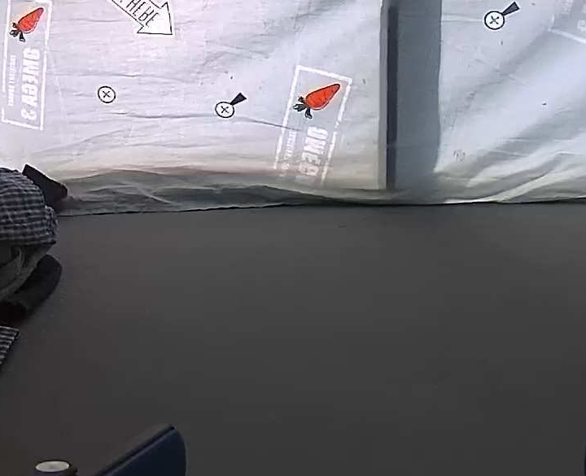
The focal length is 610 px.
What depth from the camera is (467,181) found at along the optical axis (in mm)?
906

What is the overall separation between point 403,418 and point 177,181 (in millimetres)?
606

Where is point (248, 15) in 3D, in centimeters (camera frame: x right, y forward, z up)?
(-7.1, 83.9, 32.0)

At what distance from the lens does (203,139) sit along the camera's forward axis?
95.0 cm

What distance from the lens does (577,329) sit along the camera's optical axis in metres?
0.589

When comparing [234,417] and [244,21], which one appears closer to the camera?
[234,417]

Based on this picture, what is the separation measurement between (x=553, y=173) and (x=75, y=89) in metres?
0.778

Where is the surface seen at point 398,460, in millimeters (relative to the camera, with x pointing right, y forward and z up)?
(81, 453, -176)

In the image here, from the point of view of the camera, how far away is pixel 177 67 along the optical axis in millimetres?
891

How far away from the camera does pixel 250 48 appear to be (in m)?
0.864

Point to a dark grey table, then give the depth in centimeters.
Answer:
(386,329), 61.8 centimeters

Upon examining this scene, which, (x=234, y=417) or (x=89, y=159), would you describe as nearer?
(x=234, y=417)

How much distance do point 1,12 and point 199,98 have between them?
1.222 ft

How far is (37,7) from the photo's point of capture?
0.853m

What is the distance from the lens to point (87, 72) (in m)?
0.908

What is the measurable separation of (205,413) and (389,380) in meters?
0.171

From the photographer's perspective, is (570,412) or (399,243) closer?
(570,412)

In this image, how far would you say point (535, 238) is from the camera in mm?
786
